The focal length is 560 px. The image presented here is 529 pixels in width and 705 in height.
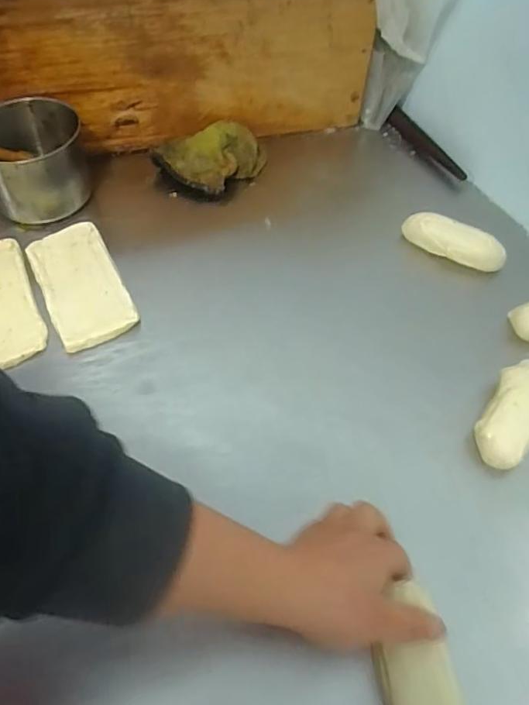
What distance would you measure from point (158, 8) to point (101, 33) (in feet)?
0.26

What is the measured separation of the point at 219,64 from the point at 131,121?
0.15 meters

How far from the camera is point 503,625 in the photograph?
0.48 meters

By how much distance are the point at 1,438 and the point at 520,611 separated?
0.44 metres

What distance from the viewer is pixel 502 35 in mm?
689

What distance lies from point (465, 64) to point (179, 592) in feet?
2.43

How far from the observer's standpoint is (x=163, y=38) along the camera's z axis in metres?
0.68

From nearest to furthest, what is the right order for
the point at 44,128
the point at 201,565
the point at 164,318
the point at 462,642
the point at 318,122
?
the point at 201,565
the point at 462,642
the point at 164,318
the point at 44,128
the point at 318,122

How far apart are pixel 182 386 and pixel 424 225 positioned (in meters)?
0.36

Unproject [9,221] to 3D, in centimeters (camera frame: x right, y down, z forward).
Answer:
(-34.1, -17.6, 70.6)

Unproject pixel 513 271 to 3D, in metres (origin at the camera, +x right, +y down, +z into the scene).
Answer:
(0.305, -0.103, 0.701)

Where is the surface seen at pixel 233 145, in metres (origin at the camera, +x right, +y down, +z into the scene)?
(-0.046, -0.296, 0.763)

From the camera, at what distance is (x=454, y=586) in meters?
0.50

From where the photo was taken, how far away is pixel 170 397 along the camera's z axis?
577 mm

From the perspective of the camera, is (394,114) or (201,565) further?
(394,114)

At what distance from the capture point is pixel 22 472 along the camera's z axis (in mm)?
251

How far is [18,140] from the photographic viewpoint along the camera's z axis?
73.8 cm

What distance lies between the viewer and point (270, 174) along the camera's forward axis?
31.55 inches

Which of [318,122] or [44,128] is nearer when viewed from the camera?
[44,128]

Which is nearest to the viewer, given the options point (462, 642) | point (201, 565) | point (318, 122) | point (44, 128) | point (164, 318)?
point (201, 565)

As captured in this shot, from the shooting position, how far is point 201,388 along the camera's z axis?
0.58 metres

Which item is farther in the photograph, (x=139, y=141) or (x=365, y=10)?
(x=139, y=141)

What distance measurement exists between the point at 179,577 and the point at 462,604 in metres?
0.29
